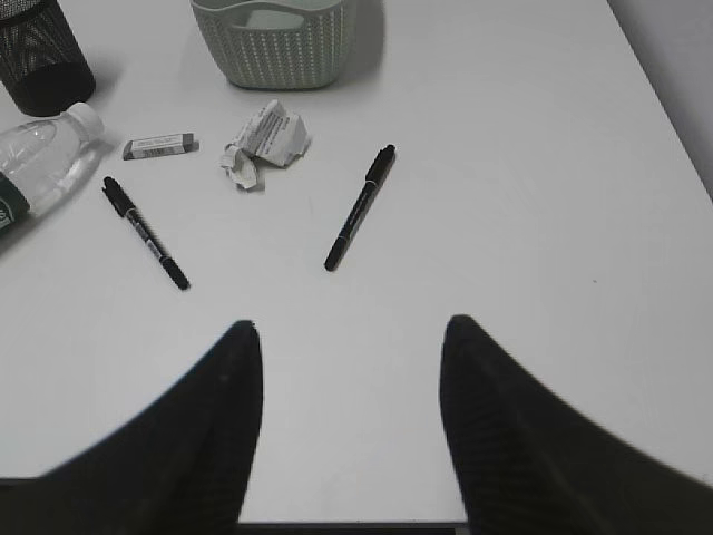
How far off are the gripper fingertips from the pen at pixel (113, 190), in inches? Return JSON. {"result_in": 15.5}
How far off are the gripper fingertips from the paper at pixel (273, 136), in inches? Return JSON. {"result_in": 14.6}
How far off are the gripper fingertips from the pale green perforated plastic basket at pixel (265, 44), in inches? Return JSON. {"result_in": 16.7}
